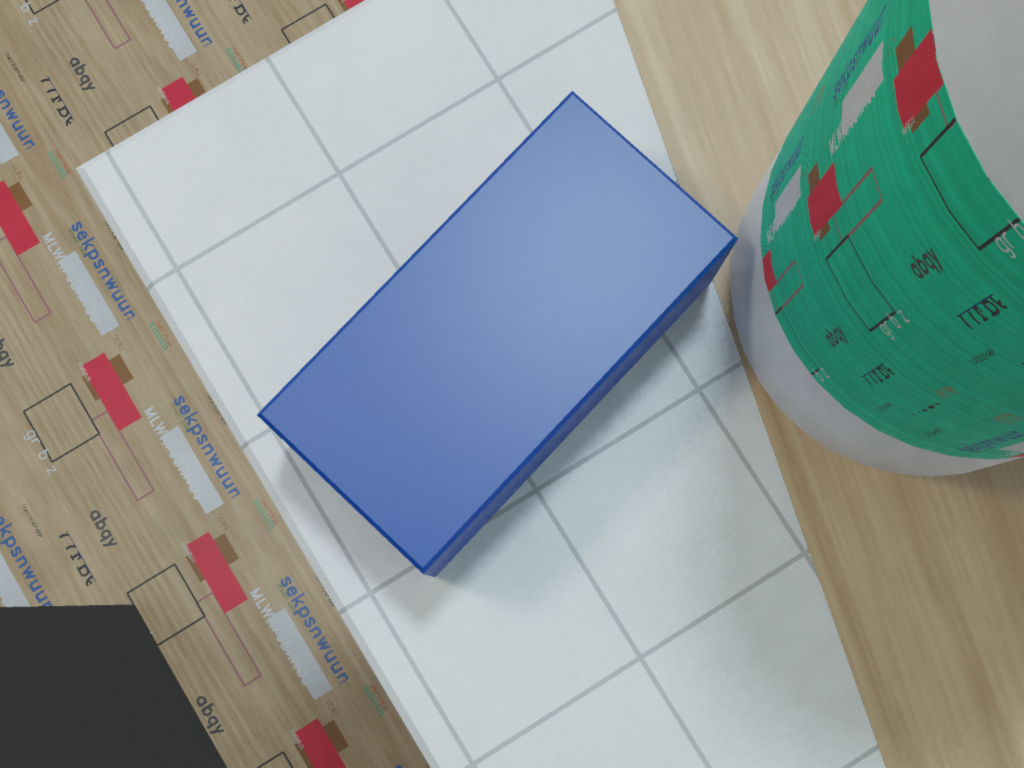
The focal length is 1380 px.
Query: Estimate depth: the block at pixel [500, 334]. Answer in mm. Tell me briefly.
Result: Roughly 274mm.
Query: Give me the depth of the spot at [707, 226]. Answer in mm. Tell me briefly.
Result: Estimated at 278mm.
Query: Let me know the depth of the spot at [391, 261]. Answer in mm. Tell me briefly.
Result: It's 321mm away.
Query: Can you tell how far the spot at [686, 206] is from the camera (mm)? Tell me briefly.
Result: 278mm or so.
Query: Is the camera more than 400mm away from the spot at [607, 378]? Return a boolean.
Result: False
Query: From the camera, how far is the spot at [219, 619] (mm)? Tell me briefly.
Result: About 1064mm.
